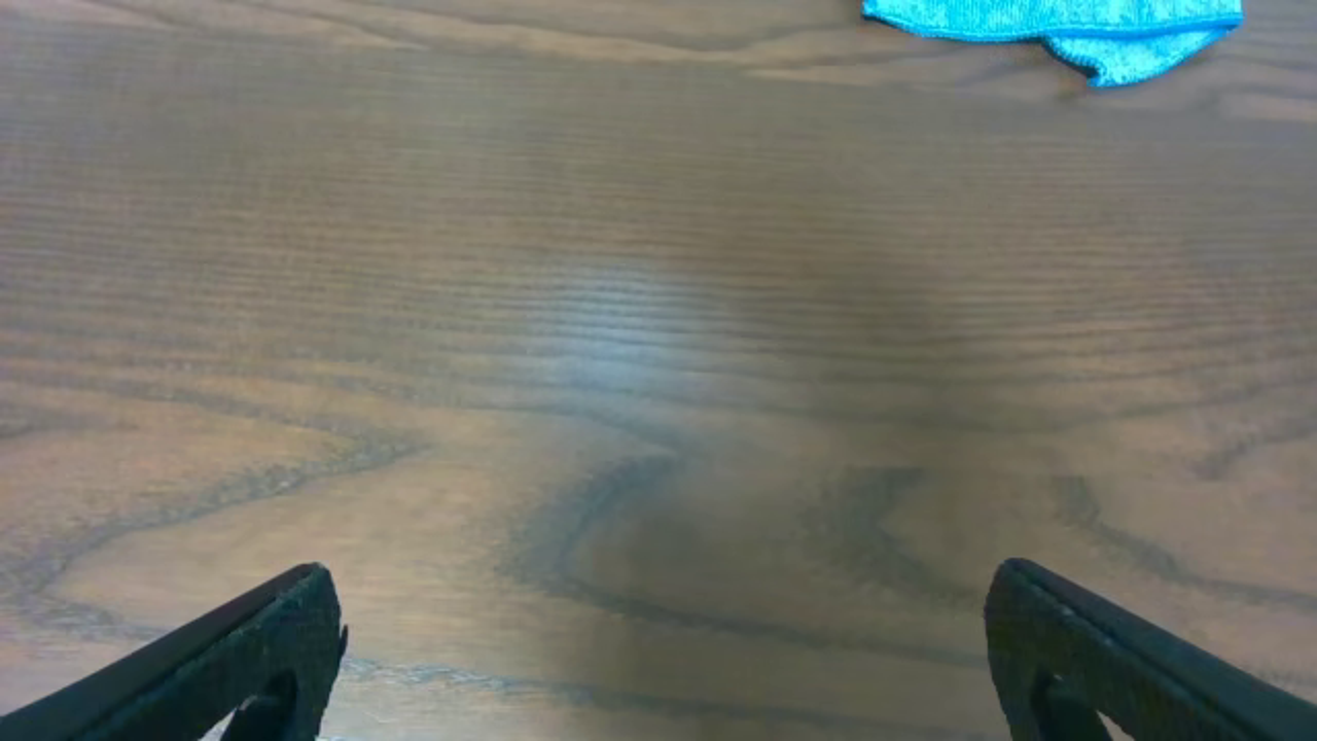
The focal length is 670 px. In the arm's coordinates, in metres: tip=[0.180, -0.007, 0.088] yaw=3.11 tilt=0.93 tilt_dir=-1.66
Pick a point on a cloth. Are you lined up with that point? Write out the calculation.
Cloth: at (1126, 40)
Spot straight below the gripper: (626, 669)
Gap right in the image ≈ 0.227 m
Gap up in the image ≈ 0.269 m
Image right, in the arm's axes = (cos(yaw), sin(yaw)) = (cos(3.11), sin(3.11)) = (-1.000, 0.032)
Image up, in the arm's axes = (-sin(yaw), cos(yaw)) = (-0.032, -1.000)
Move = gap right × image right + gap up × image up = 0.227 × (-1.000, 0.032) + 0.269 × (-0.032, -1.000) = (-0.236, -0.262) m
Target = tip + move = (0.180, -0.007) + (-0.236, -0.262) = (-0.056, -0.269) m
Distance to move = √((-0.236)² + (-0.262)²) = 0.353 m
Lined up (within 0.02 m)? 0.353 ≥ 0.02, so no
